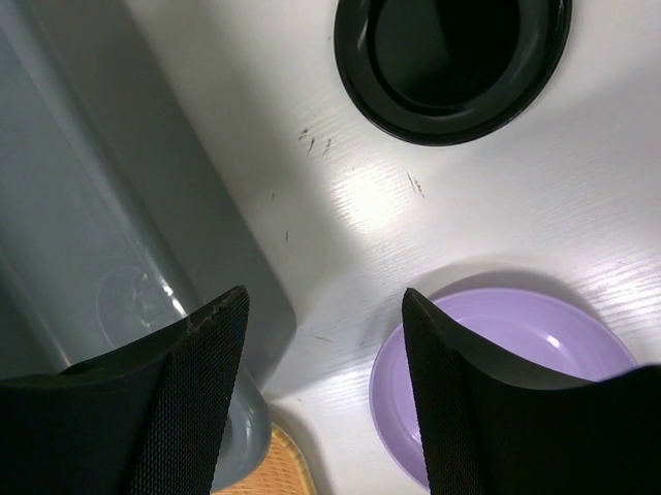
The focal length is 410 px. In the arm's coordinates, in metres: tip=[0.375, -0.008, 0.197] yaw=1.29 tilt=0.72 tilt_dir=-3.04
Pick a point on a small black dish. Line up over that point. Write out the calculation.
Small black dish: at (439, 71)
Spot straight below the gripper: (406, 221)
Offset right in the picture ≈ 0.022 m
Offset up in the picture ≈ 0.107 m
Picture right, in the arm's axes = (cos(yaw), sin(yaw)) = (cos(1.29), sin(1.29)) = (0.277, 0.961)
Picture up, in the arm's axes = (-sin(yaw), cos(yaw)) = (-0.961, 0.277)
Move = offset right × picture right + offset up × picture up = 0.022 × (0.277, 0.961) + 0.107 × (-0.961, 0.277) = (-0.097, 0.051) m
Goal = tip + move = (0.375, -0.008) + (-0.097, 0.051) = (0.278, 0.043) m
Length of the move = √((-0.097)² + 0.051²) = 0.110 m
Lined up before the move (within 0.02 m)? 0.110 ≥ 0.02, so no
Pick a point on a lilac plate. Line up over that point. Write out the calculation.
Lilac plate: at (535, 325)
Spot straight below the gripper: (406, 221)
Offset right in the picture ≈ 0.099 m
Offset up in the picture ≈ -0.069 m
Picture right, in the arm's axes = (cos(yaw), sin(yaw)) = (cos(1.29), sin(1.29)) = (0.277, 0.961)
Picture up, in the arm's axes = (-sin(yaw), cos(yaw)) = (-0.961, 0.277)
Move = offset right × picture right + offset up × picture up = 0.099 × (0.277, 0.961) + (-0.069) × (-0.961, 0.277) = (0.094, 0.076) m
Goal = tip + move = (0.375, -0.008) + (0.094, 0.076) = (0.469, 0.068) m
Length of the move = √(0.094² + 0.076²) = 0.121 m
Lined up before the move (within 0.02 m)? 0.121 ≥ 0.02, so no
